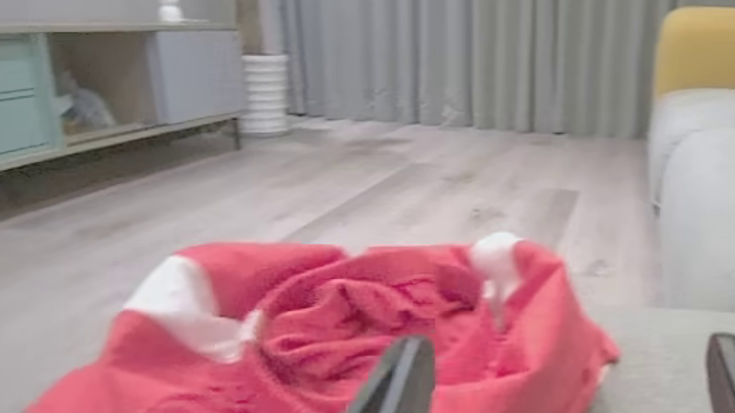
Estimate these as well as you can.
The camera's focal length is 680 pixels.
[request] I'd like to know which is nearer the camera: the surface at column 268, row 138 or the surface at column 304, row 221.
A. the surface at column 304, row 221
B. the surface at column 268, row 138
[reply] A
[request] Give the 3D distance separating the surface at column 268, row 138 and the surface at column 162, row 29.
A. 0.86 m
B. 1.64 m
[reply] A
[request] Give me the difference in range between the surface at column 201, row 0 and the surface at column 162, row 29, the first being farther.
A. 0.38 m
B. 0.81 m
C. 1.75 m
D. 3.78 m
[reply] B
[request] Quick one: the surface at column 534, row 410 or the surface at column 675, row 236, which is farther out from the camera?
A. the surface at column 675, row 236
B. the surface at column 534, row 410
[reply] A
